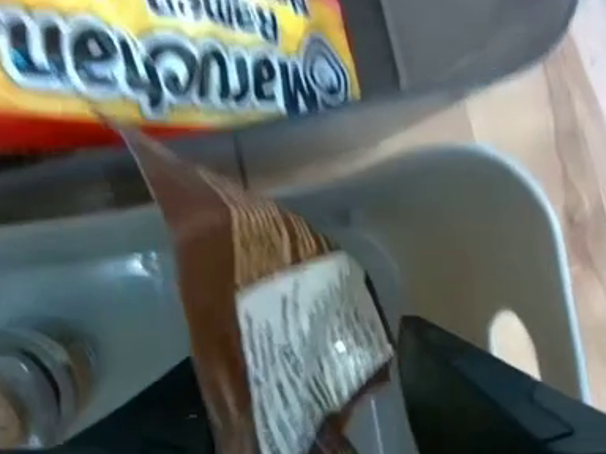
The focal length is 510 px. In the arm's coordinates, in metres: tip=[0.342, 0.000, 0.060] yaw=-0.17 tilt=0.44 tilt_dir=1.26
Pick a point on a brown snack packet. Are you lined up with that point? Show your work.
Brown snack packet: at (275, 341)
Spot straight below the gripper: (335, 343)
Gap right in the picture ≈ -0.014 m
Gap up in the picture ≈ 0.003 m
Picture right, in the arm's axes = (cos(yaw), sin(yaw)) = (cos(-0.17), sin(-0.17)) = (0.986, -0.169)
Picture up, in the arm's axes = (-sin(yaw), cos(yaw)) = (0.169, 0.986)
Move = gap right · picture right + gap up · picture up = -0.014 · (0.986, -0.169) + 0.003 · (0.169, 0.986) = (-0.013, 0.005) m
Target = tip + move = (0.342, 0.000) + (-0.013, 0.005) = (0.329, 0.005) m
Distance to move = √((-0.013)² + 0.005²) = 0.014 m
Lined up (within 0.02 m)? 0.014 < 0.02, so yes
